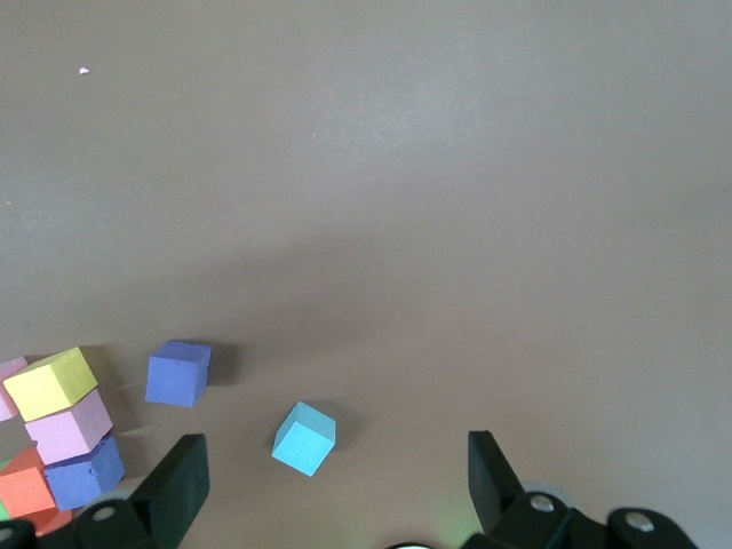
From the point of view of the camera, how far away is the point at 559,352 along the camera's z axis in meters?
0.623

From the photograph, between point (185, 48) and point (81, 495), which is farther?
point (81, 495)

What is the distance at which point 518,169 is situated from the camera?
1.851 ft

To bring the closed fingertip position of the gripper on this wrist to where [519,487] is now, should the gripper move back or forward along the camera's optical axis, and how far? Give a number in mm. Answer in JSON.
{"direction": "back", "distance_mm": 50}

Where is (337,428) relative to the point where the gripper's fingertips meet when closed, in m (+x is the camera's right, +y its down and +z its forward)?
(-0.033, 0.157, 0.466)

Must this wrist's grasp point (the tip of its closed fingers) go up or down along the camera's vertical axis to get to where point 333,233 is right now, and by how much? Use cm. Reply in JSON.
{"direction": "up", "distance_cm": 11.4}

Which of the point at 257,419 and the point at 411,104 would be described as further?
the point at 257,419

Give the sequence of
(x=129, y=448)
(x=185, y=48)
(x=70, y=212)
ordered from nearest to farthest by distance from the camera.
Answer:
(x=185, y=48), (x=70, y=212), (x=129, y=448)

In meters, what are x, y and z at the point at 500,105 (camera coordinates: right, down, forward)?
(0.163, -0.211, 0.546)

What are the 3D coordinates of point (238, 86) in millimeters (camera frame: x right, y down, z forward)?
(-155, -226, 524)

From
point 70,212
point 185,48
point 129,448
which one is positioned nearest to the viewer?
point 185,48

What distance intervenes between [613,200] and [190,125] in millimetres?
546

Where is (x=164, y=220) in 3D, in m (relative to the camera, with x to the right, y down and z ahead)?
(-0.257, -0.071, 0.554)

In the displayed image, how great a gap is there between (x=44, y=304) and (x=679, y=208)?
2.779 ft

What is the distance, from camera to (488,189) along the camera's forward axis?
56.8 cm

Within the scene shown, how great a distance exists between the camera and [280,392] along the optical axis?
2.012 ft

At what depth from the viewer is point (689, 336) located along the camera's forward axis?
24.76 inches

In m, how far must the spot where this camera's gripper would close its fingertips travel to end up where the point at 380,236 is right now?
0.425

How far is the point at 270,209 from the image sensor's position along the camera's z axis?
558mm

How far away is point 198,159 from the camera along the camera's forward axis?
1.771 feet

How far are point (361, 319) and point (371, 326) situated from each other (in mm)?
16

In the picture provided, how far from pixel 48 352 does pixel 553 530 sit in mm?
676

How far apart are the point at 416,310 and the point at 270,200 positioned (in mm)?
239

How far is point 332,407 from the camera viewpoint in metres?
0.622

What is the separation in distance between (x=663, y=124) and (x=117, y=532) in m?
0.684

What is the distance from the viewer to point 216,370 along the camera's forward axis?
1.972ft

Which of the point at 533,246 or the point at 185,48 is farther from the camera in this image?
the point at 533,246
